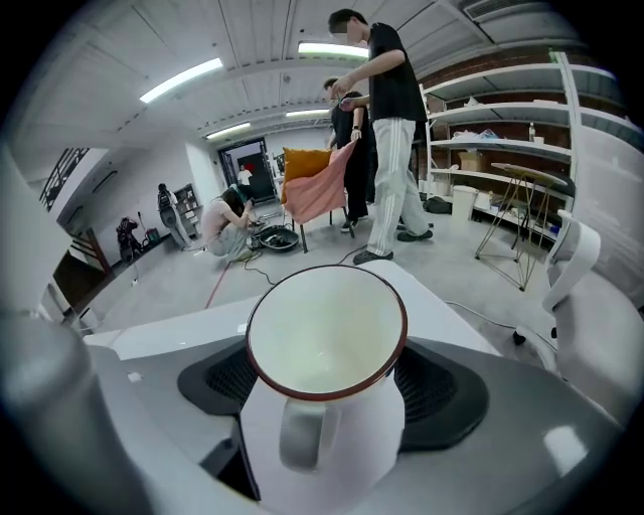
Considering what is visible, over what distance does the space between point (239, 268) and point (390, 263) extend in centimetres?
135.2

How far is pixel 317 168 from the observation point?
1.063 m

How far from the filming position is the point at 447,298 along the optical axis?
63.9cm

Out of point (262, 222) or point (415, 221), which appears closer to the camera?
point (415, 221)

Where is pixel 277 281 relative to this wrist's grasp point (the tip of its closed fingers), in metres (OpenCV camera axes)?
(-0.302, 0.081, 0.916)

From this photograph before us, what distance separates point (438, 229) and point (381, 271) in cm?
157.6

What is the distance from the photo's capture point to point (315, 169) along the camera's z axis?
41.81 inches

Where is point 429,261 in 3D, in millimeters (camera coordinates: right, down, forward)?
(740, -5, 926)

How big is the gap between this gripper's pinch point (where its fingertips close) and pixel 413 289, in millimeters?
159

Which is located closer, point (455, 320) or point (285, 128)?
point (455, 320)

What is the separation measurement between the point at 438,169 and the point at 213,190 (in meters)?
5.411

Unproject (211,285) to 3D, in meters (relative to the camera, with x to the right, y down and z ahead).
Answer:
(-0.930, 0.197, 1.114)

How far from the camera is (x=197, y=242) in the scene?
2595 mm

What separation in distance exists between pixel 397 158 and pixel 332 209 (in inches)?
27.50

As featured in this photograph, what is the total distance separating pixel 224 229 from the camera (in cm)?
127.2

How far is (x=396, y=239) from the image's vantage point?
49.74 inches

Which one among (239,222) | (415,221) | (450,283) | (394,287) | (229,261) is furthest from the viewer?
(229,261)

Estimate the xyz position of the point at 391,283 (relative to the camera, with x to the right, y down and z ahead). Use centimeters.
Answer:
(10.1, 3.1, 20.8)

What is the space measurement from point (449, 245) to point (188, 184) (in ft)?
15.760

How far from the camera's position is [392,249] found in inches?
44.41

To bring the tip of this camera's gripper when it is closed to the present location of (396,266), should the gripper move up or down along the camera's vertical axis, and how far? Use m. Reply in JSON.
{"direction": "up", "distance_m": 0.046}

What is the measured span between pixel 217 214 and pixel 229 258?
17.87 inches

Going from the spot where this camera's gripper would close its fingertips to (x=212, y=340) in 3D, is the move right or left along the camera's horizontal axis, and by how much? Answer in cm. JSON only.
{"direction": "left", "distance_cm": 14.0}

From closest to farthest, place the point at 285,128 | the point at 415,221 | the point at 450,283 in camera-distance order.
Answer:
1. the point at 450,283
2. the point at 415,221
3. the point at 285,128

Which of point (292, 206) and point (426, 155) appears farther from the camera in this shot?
point (426, 155)

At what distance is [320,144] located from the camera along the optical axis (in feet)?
16.048

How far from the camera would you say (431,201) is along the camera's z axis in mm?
1855
